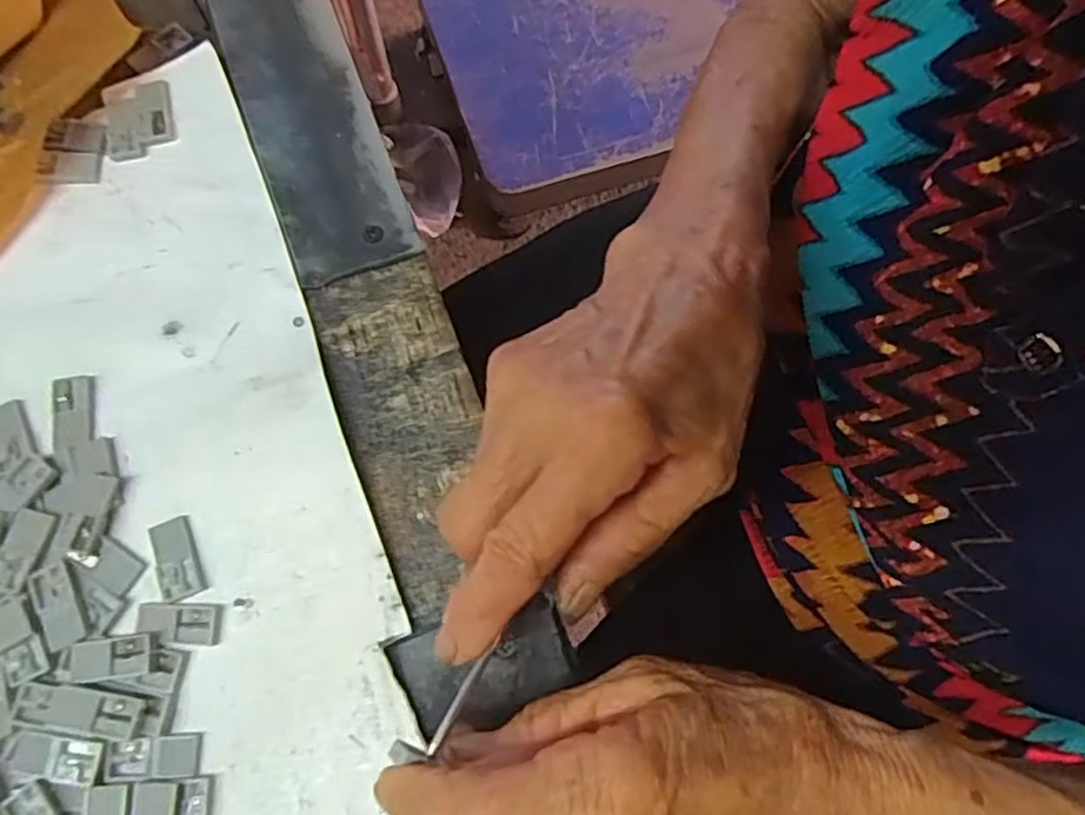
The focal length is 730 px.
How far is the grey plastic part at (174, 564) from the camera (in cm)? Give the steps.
Endpoints: (164, 521), (187, 597)
Real size ≈ 2.8 cm
Size in pixels = √((187 - 164)² + (597 - 521)²) = 79 px
Depth = focal length × real size / size in pixels = 730 × 2.8 / 79 = 25.9 cm
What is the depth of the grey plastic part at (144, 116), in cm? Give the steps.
Endpoints: (139, 83), (139, 158)
Real size ≈ 3.2 cm
Size in pixels = 158 - 83 = 75 px
Depth = focal length × real size / size in pixels = 730 × 3.2 / 75 = 31.1 cm
